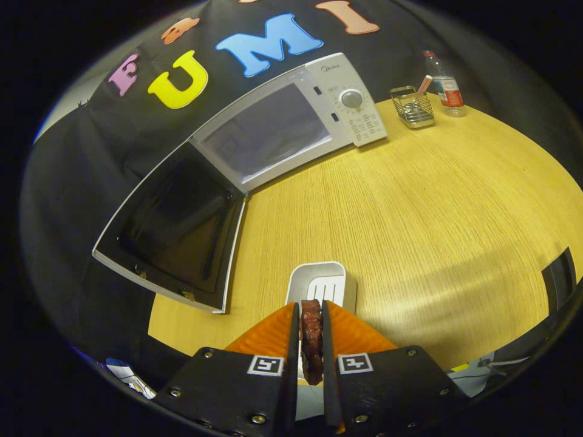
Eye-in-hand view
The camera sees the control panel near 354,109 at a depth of 30 centimetres.
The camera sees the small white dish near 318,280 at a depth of 25 centimetres.
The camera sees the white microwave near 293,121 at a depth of 38 centimetres.
